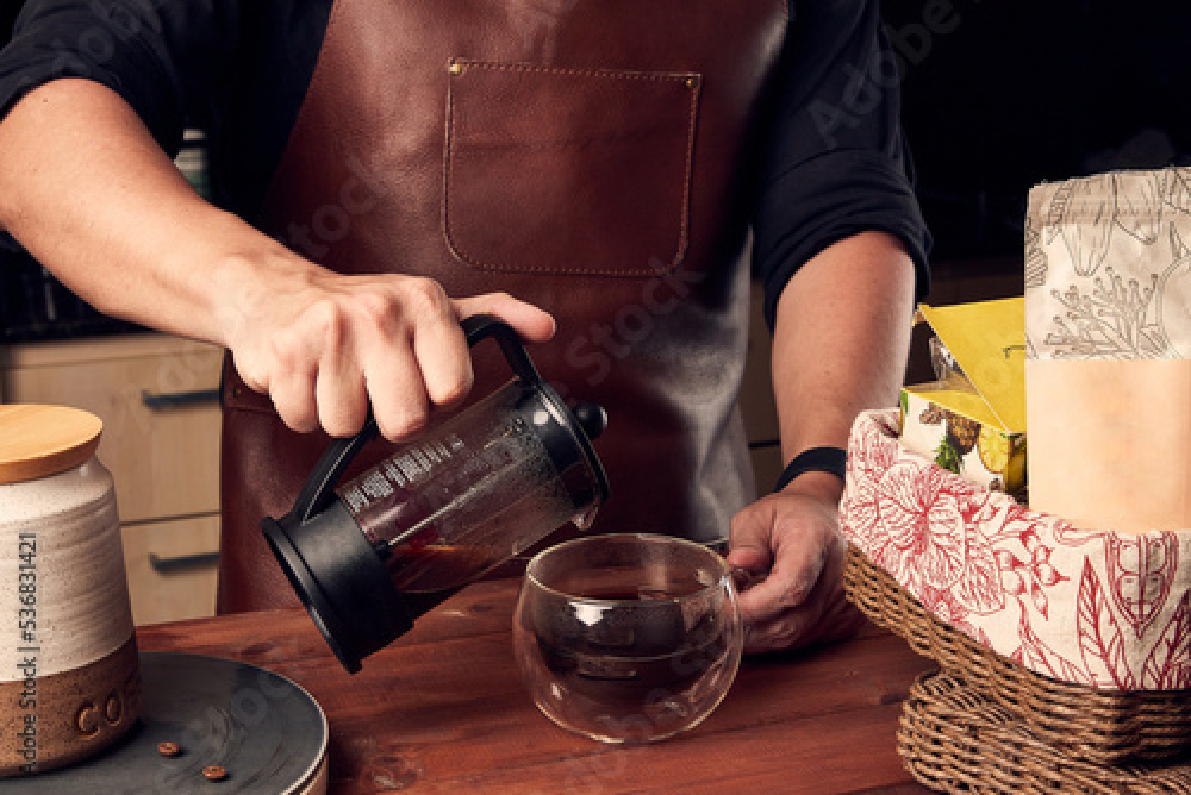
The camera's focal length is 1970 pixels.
- the french press black handle located at (x=368, y=434) overall length: 0.132m
- the double-walled glass cup z distance from camera: 0.909m
- the french press long side: 0.167m
- the double-walled glass cup width estimate: 0.108m
